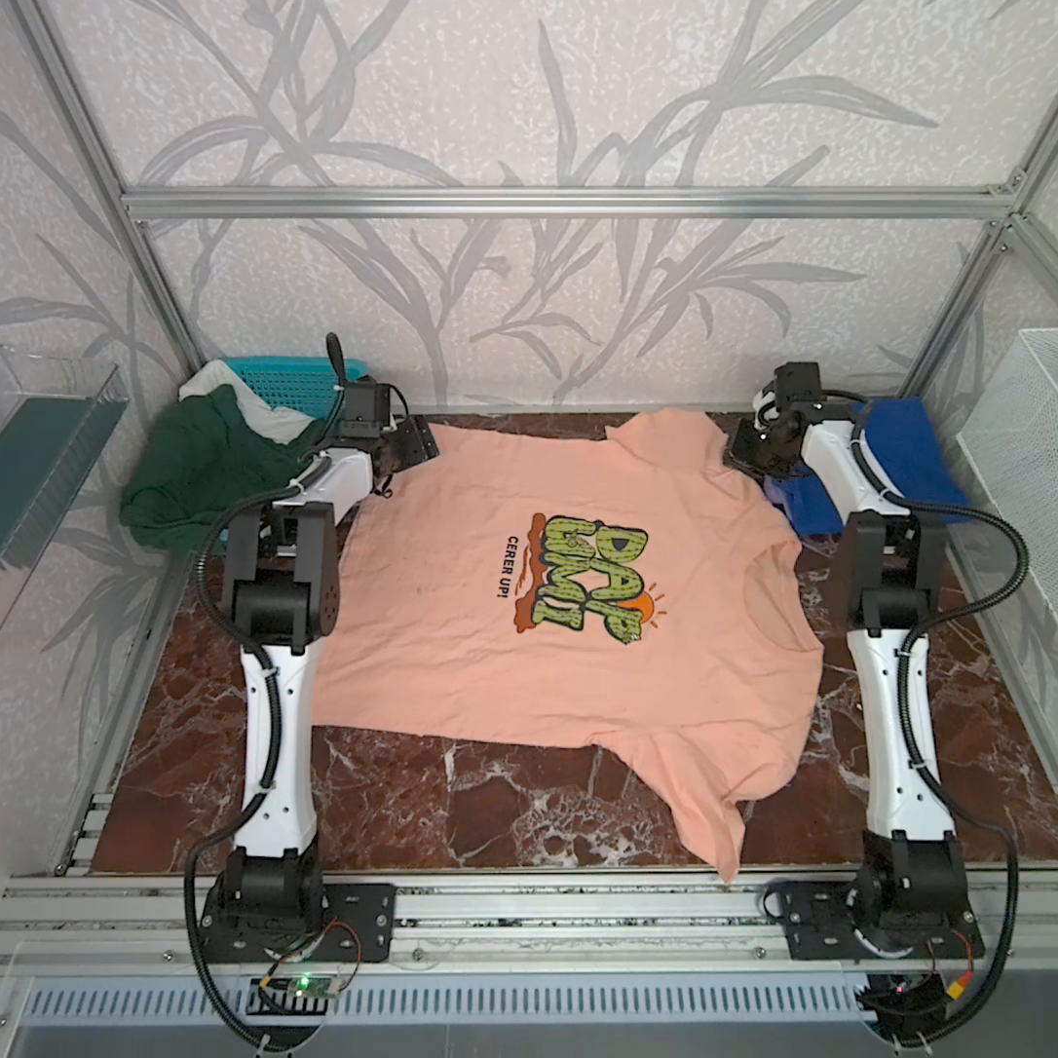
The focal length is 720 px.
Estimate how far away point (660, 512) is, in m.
1.103
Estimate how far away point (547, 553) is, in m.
1.054
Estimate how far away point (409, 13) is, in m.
0.819
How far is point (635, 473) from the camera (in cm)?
115.4
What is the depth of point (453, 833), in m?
0.812
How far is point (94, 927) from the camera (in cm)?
76.2
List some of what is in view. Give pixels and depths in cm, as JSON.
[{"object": "green circuit board", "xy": [286, 986], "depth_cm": 71.7}, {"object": "white t-shirt", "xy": [282, 425], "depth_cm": 121.0}]
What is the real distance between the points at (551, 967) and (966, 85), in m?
1.119
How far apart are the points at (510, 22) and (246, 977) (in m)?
1.068
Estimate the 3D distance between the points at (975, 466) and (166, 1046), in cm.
109.9
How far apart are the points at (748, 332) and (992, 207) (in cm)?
36.1
